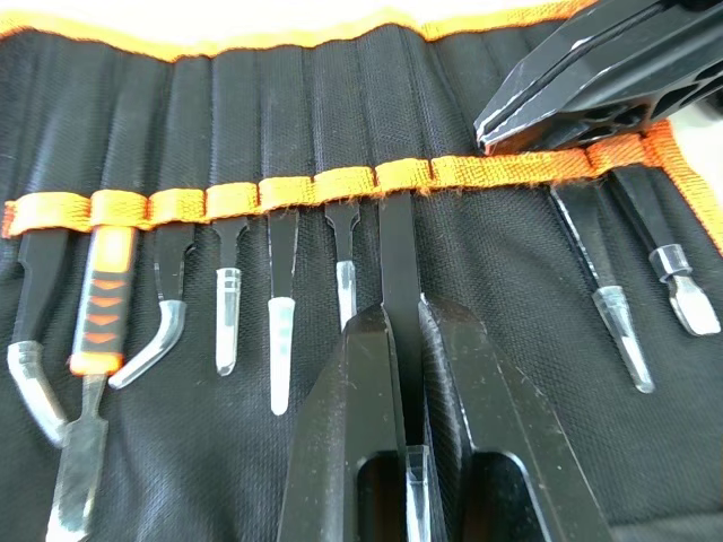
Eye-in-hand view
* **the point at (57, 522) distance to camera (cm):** 9.5
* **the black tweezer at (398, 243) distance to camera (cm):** 11.0
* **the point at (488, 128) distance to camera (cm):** 12.2
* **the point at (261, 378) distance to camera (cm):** 10.6
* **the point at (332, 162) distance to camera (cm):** 12.8
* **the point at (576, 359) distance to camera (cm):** 10.9
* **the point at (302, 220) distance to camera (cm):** 12.3
